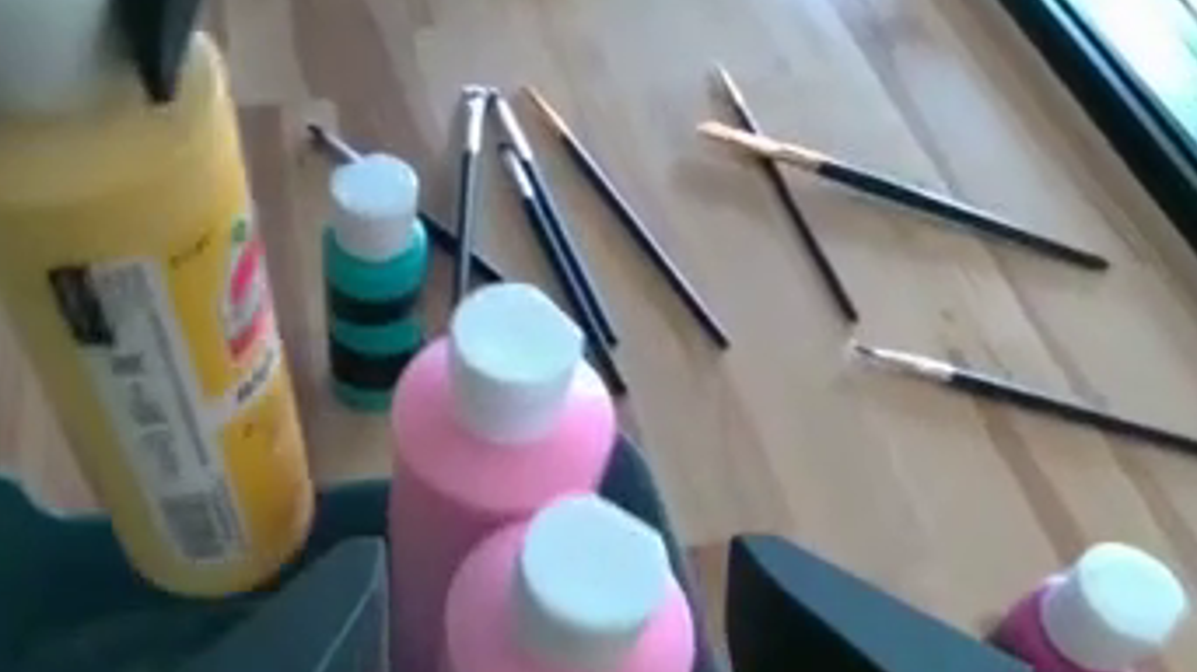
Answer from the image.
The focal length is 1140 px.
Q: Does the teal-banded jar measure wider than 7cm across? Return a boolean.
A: false
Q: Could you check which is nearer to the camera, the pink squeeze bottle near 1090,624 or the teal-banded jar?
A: pink squeeze bottle
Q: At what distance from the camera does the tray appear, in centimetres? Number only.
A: 33.5
